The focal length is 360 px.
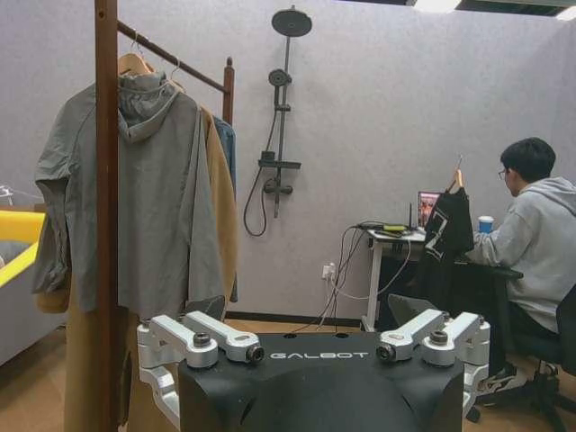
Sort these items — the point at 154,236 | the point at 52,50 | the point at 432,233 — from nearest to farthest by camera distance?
1. the point at 154,236
2. the point at 432,233
3. the point at 52,50

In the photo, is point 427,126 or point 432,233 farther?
point 427,126

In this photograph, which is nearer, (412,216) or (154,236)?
(154,236)

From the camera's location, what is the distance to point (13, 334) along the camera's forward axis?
161.1 cm

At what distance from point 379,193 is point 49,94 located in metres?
2.316

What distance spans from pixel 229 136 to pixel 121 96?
347 mm

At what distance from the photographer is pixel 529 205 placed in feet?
4.635

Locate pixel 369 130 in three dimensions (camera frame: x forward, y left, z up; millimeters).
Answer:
(2372, -534, 603)

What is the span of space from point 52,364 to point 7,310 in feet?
1.494

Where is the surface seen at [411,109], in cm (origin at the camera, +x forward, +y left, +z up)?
(235.4, -81.3, 74.4)

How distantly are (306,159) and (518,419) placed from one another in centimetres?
180.4

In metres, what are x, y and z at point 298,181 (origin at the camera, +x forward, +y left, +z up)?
(2.415, -0.059, 0.269)

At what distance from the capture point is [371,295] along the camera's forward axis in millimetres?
2275

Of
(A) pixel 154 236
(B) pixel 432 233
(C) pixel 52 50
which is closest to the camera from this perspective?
(A) pixel 154 236

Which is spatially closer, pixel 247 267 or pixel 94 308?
pixel 94 308

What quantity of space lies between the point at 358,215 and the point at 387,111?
0.722m

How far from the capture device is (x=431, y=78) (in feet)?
7.639

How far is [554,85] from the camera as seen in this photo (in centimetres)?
233.0

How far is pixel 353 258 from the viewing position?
2.469 meters

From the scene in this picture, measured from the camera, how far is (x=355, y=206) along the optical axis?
7.995 feet

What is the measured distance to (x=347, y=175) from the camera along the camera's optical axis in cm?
241.0

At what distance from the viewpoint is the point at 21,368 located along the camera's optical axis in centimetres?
177.6

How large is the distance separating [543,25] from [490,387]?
2260 millimetres
